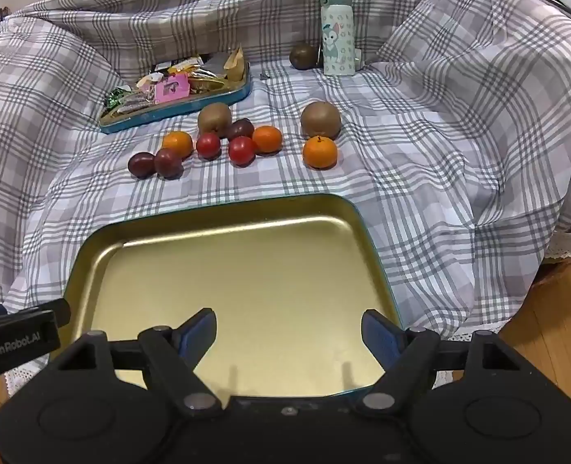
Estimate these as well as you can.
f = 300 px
Query: how far between the gold tray located at (185, 227) and the point at (311, 449)
In inches, please. Answer in JSON.
Result: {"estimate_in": 12.4}
Query: how far between the blue-rimmed tin located at (179, 108) and the pale patterned bottle located at (338, 32)
In inches, please. Answer in JSON.
Result: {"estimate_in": 13.0}
Query: how far between the point at (293, 17) and the point at (188, 115)
In inches, please. Answer in JSON.
Result: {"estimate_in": 12.4}
Query: how far between the point at (316, 48) and the point at (132, 297)
In inches, please. Answer in JSON.
Result: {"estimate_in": 23.3}
Query: how far between the point at (82, 205) and the point at (404, 293)
In inches, please. Answer in JSON.
Result: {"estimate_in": 16.6}
